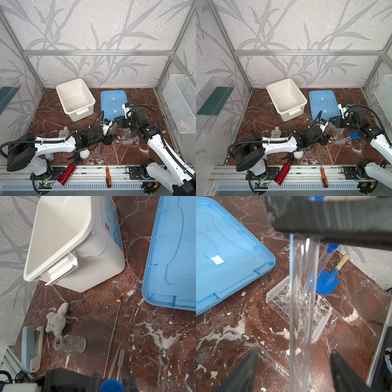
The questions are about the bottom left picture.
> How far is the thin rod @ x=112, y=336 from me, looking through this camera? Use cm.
34.1
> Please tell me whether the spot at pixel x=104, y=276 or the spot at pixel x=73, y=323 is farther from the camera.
spot at pixel x=73, y=323
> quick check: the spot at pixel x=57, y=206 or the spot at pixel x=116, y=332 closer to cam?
spot at pixel x=116, y=332
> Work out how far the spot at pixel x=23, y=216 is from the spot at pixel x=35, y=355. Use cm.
61.4
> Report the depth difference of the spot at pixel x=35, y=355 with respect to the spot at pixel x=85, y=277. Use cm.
12.5
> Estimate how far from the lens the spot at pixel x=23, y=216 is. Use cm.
72.3
